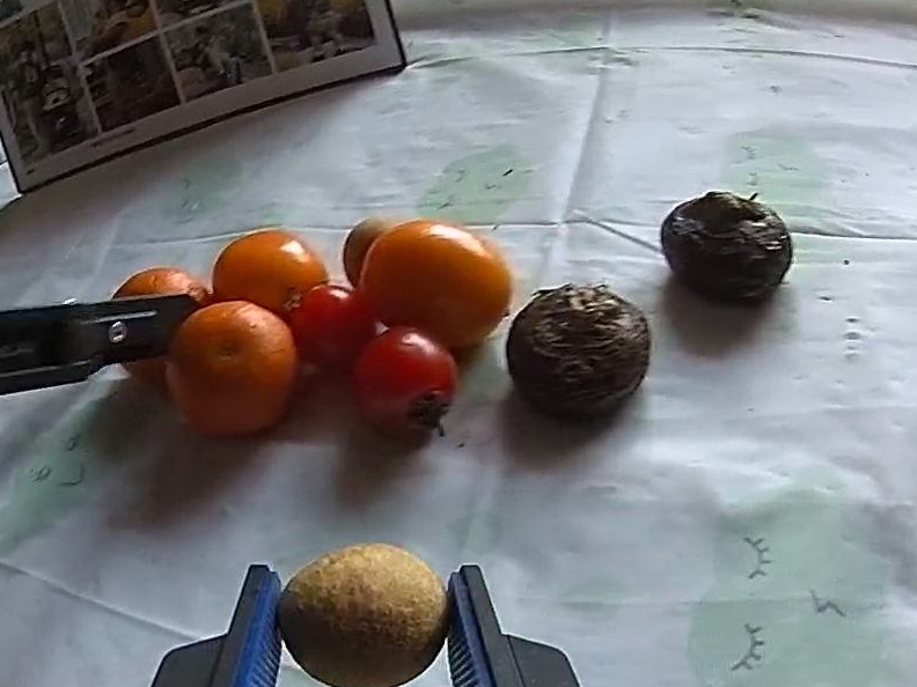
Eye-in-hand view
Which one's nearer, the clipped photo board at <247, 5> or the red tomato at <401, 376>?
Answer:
the red tomato
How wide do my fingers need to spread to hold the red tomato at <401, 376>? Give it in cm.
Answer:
2.7 cm
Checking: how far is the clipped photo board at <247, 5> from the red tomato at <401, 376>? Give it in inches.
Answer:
13.5 in
